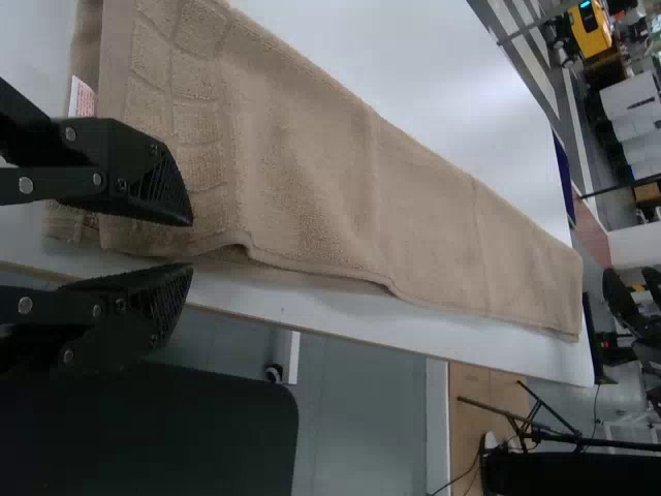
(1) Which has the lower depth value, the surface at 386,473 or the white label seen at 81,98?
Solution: The white label seen at 81,98 sits closer.
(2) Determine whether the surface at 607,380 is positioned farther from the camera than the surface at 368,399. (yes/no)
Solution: yes
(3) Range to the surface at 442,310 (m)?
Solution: Estimated at 0.38 meters.
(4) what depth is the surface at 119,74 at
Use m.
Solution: I'd say 0.21 meters.
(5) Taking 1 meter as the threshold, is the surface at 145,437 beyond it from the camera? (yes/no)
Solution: no
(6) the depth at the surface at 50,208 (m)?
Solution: It's 0.18 meters away.
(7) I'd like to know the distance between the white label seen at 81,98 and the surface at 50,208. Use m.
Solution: 0.06 meters
